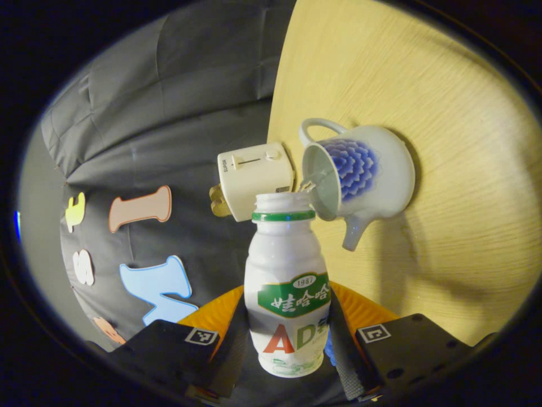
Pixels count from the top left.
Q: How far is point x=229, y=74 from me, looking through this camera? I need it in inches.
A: 23.6 inches.
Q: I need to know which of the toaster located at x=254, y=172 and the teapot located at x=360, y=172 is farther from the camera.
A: The toaster.
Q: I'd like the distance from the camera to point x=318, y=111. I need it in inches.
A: 9.6 inches.
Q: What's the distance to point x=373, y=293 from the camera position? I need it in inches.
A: 7.4 inches.
